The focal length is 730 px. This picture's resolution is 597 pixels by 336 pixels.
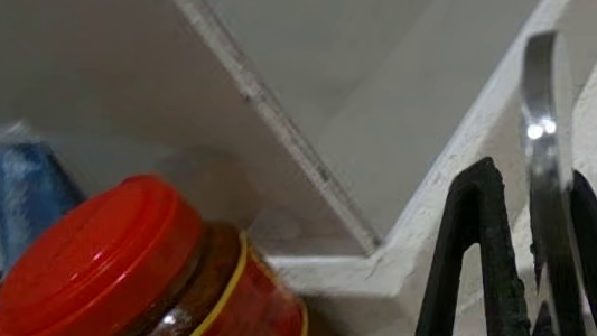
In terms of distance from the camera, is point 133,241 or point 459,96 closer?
point 133,241

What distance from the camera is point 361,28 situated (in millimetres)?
306

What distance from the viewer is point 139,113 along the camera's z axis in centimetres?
30.9

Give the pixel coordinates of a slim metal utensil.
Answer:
[543,121]

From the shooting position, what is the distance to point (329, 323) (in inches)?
12.16

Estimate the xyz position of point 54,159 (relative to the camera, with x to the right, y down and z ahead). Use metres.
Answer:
(-0.115, -0.003, 0.389)

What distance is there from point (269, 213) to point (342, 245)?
0.112ft

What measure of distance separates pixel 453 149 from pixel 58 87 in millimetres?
166

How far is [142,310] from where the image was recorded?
0.789 ft

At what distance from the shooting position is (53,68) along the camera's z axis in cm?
31.8

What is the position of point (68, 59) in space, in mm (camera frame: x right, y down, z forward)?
(-85, -41, 306)

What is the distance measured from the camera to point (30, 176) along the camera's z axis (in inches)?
15.72

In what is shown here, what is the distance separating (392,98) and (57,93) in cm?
13.8

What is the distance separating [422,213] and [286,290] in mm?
63

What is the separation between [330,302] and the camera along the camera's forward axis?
29.8 centimetres

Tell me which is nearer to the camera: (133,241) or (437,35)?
(133,241)

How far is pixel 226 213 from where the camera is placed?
0.330 m
